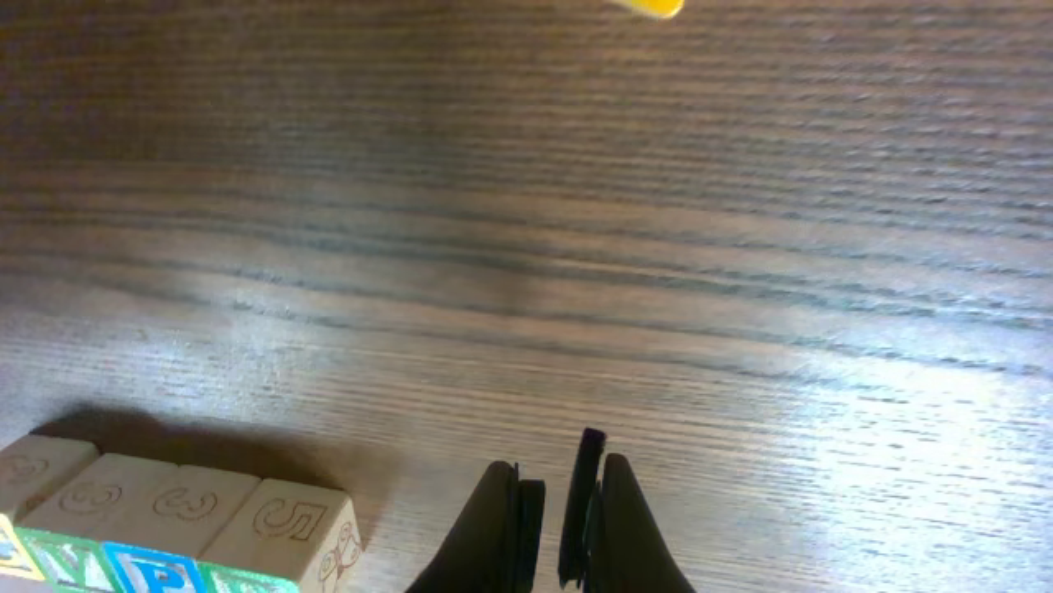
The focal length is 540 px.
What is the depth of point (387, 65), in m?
0.105
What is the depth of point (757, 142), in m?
0.098
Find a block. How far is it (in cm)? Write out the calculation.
Position in the image: (287, 549)
Edge pixels: (219, 536), (357, 536)
Size in the image = 357 - 219 = 138 px
Actual size ≈ 3.9 cm
Distance = focal length * actual size / size in the image = 540 * 3.9 / 138 = 15.3 cm
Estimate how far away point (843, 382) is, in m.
0.115
